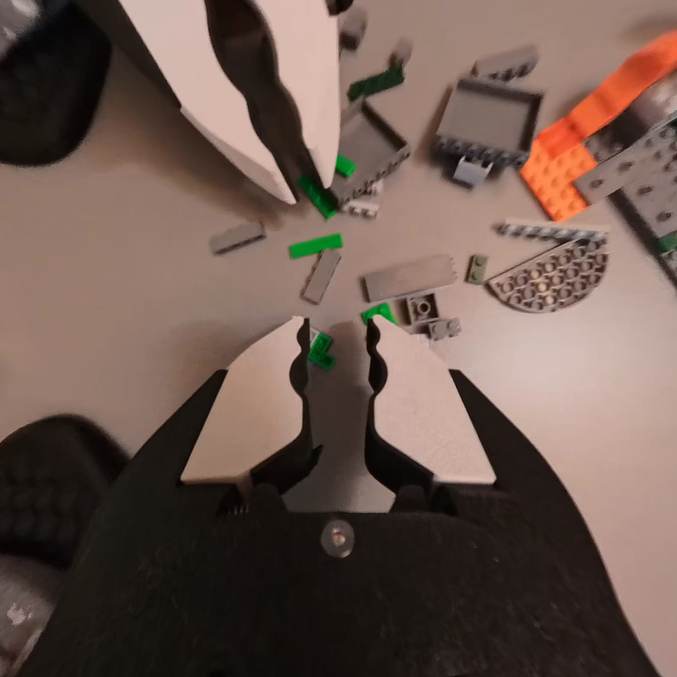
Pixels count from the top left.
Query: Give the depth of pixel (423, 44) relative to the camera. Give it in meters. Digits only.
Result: 0.171
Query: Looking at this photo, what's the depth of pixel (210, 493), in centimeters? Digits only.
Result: 6.0
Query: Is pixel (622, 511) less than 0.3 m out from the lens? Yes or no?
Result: yes
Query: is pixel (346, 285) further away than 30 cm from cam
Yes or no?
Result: no
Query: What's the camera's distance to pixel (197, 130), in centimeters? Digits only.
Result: 18.7
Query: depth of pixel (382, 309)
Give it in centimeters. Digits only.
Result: 16.3
